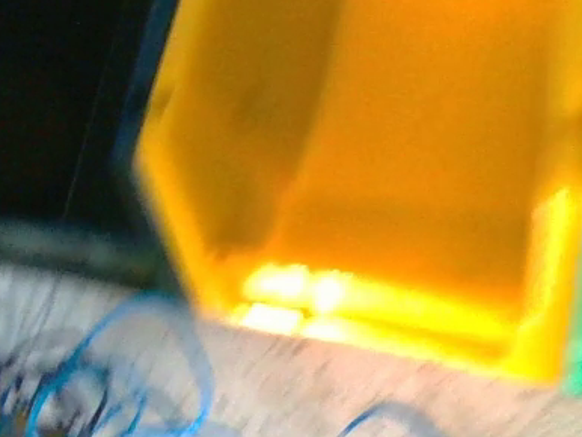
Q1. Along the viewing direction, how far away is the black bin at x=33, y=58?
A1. 27.1cm

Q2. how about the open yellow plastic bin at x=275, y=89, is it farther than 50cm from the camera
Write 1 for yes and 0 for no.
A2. 0

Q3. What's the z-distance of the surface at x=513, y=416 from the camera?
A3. 18.2cm

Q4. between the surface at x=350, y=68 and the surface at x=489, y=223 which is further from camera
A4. The surface at x=350, y=68

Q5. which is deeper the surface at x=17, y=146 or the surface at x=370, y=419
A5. The surface at x=17, y=146

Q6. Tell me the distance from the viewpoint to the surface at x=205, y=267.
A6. 19.1cm

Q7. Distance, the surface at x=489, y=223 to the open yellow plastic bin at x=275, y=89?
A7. 8.9cm

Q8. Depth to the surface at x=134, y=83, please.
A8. 18.5cm

